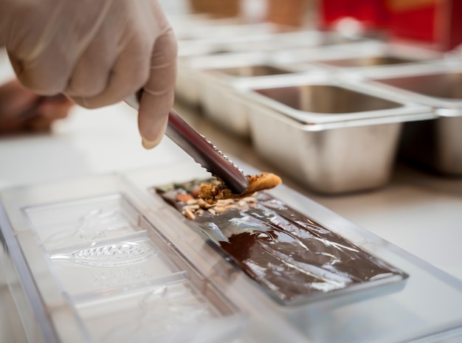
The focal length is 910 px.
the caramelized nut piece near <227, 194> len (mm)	46
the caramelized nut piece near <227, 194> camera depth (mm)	507
